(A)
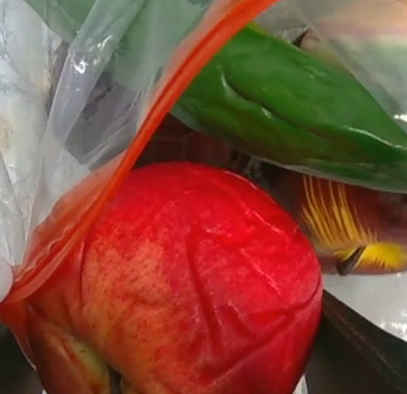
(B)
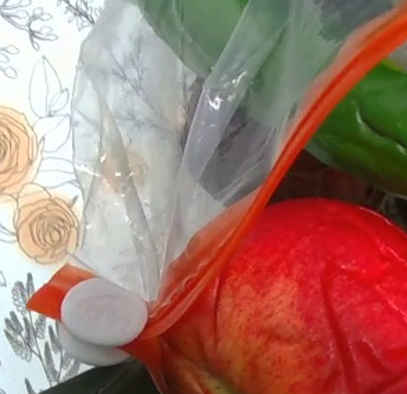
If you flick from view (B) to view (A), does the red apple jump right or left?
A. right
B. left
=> B
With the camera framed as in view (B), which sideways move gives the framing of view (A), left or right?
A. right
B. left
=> A
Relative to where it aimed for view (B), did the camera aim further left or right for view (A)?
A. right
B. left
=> A
